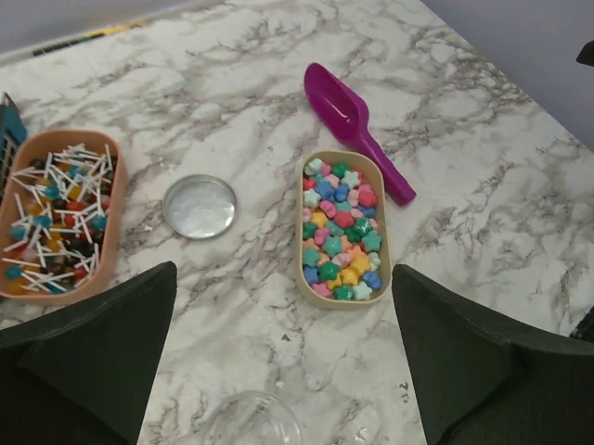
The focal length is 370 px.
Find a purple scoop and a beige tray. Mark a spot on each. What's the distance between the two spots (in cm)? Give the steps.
Purple scoop: at (343, 111), depth ~ 48.7 cm
Beige tray: at (359, 162), depth ~ 46.0 cm
Gap in the image plane ~ 7.5 cm
Depth gap = 48.7 - 46.0 = 2.7 cm
Distance = sqrt(gap in the image plane**2 + depth gap**2) = sqrt(7.5**2 + 2.7**2) = 8.0 cm
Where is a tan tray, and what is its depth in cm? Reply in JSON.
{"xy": [52, 141], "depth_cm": 39.7}
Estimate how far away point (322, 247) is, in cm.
41.8
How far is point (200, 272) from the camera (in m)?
0.400
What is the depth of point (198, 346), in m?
0.368
